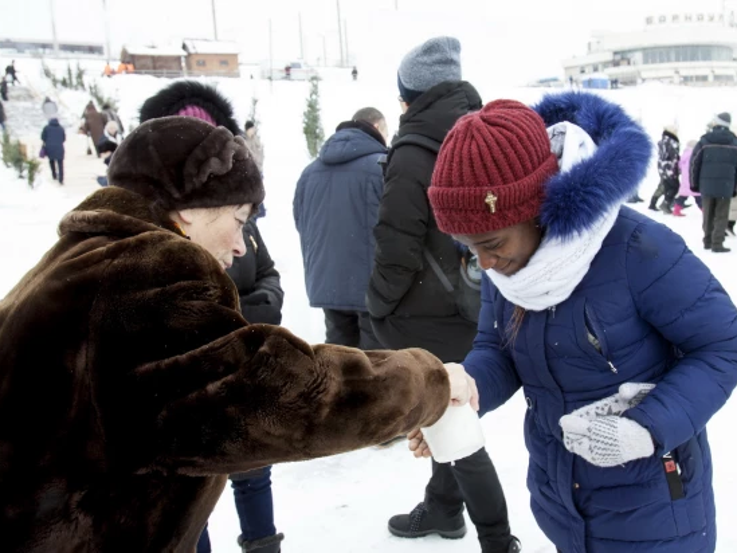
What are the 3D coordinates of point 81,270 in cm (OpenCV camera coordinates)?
(-52, -1, 124)

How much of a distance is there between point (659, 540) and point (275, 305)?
1708 millimetres

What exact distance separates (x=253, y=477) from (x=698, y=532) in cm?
154

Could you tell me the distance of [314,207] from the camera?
381cm

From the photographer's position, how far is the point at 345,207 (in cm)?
371

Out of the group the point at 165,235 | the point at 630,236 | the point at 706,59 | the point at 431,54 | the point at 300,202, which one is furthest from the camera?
the point at 706,59

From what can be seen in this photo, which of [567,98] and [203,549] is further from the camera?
[203,549]

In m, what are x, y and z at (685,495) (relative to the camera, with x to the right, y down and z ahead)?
(0.76, 0.52, 1.62)

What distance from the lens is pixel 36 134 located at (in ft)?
79.3

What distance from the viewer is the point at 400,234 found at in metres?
2.85

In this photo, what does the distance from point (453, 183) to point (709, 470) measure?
3.24ft

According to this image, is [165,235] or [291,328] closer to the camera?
[165,235]

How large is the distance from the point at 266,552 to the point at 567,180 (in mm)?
1950

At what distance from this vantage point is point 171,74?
3705 centimetres

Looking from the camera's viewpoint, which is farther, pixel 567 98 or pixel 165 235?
pixel 567 98

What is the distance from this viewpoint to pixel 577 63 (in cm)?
7527

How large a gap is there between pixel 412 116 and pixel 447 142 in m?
1.38

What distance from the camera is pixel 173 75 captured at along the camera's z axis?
36.5m

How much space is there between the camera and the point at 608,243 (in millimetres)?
1583

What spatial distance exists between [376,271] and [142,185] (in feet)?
4.96

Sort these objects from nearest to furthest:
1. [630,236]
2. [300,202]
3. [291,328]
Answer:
[630,236]
[300,202]
[291,328]

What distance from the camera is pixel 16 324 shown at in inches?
49.3

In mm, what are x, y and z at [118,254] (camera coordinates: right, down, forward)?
(-452, -40, 1255)
